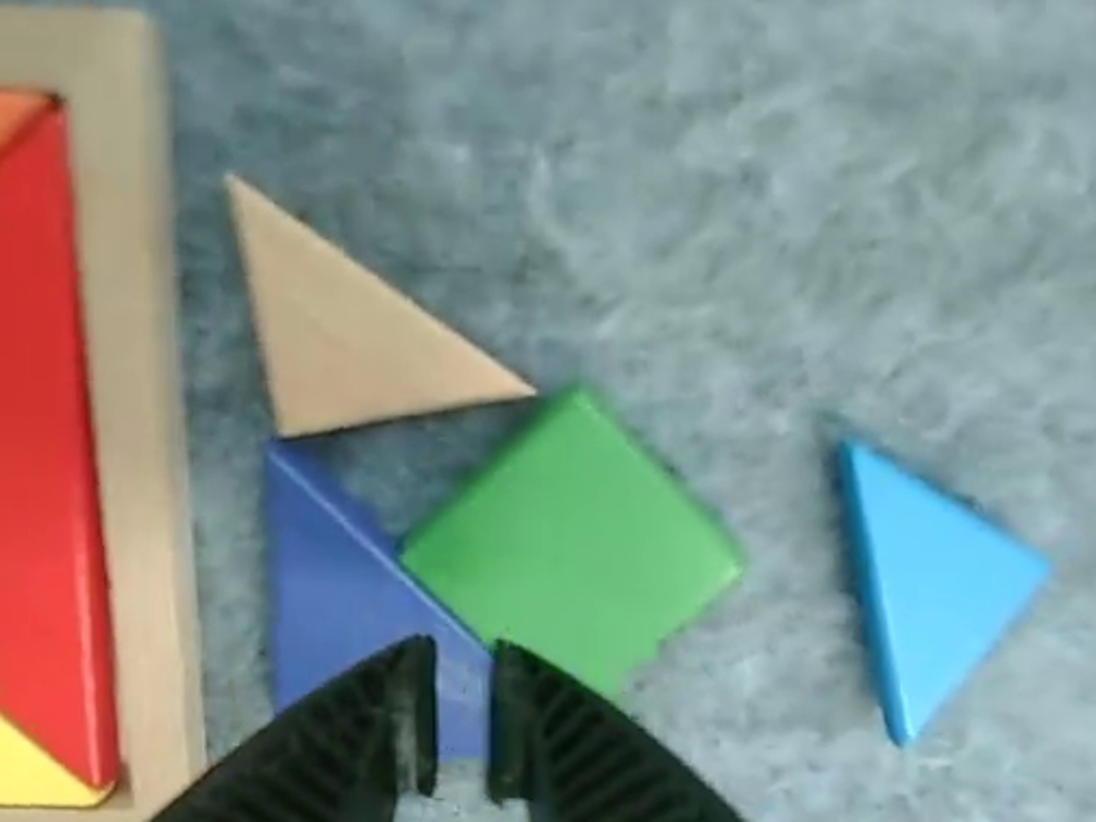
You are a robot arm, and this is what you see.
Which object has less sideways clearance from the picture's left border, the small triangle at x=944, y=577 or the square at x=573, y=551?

the square

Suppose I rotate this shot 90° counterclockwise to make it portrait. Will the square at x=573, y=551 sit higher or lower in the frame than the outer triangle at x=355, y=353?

higher

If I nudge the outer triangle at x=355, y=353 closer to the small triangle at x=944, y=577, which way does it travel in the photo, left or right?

right

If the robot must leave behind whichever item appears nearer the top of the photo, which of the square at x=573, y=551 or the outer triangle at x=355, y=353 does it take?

the square

